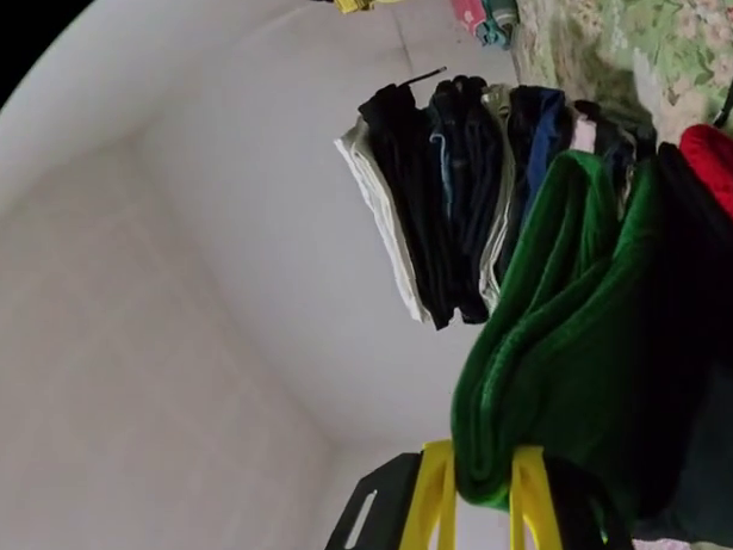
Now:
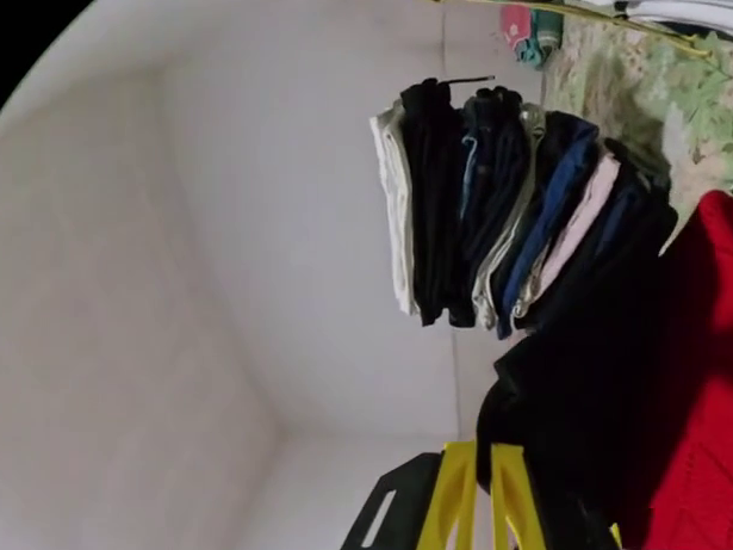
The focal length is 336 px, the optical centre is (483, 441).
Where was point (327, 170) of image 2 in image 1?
[325, 192]
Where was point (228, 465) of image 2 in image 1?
[286, 489]
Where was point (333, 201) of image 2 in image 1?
[338, 220]
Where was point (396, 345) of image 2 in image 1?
[429, 347]
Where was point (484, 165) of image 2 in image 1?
[458, 158]
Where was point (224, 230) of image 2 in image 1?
[240, 269]
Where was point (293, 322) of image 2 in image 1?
[326, 343]
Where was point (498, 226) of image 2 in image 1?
[489, 214]
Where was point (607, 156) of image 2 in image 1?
[580, 119]
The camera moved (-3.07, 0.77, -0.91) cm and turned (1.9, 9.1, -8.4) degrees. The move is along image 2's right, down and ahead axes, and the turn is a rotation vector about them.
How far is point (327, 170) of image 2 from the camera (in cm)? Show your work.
In image 1: (325, 192)
Lens distortion: too large to triangulate
Depth ≈ 104.3 cm
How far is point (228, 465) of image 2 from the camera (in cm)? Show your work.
In image 1: (286, 489)
Lens distortion: too large to triangulate
Depth ≈ 186.0 cm
